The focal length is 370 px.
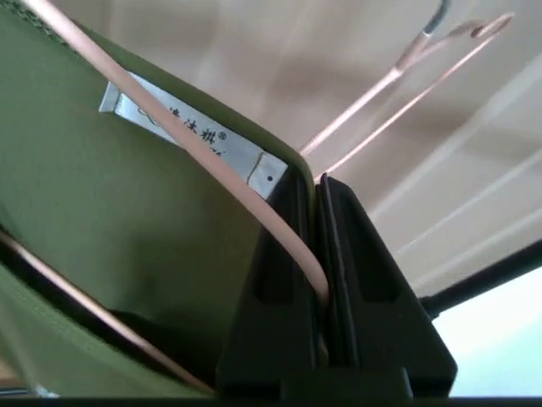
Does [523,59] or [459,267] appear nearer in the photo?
[523,59]

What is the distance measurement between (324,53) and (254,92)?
4.28 inches

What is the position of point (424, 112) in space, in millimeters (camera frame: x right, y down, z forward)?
(250, -148, 590)

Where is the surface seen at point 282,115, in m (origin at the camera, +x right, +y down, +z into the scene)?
(0.019, -0.134, 0.565)

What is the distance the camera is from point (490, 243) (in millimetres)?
908

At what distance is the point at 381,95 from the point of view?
0.55 metres

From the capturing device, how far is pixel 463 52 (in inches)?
19.52

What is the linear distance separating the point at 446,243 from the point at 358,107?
0.53m

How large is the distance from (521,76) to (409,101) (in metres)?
0.17

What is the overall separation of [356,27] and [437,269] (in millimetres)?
809

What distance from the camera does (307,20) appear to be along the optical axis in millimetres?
428

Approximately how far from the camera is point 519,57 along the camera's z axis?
0.52 meters

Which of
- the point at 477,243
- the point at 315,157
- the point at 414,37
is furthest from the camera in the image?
the point at 477,243

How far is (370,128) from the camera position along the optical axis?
610 mm

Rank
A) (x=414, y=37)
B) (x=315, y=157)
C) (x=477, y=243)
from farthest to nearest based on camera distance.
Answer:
(x=477, y=243)
(x=315, y=157)
(x=414, y=37)

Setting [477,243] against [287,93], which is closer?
[287,93]

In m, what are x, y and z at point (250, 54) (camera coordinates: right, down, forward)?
(-0.026, -0.185, 0.461)

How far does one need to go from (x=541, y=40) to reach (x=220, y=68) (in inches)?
17.81

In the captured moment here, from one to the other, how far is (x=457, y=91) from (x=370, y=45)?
0.19m

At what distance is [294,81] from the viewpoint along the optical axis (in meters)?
0.51

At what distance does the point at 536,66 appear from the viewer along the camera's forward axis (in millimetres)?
533

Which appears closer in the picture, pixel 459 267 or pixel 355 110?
pixel 355 110

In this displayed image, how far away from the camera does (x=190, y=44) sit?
0.44 metres
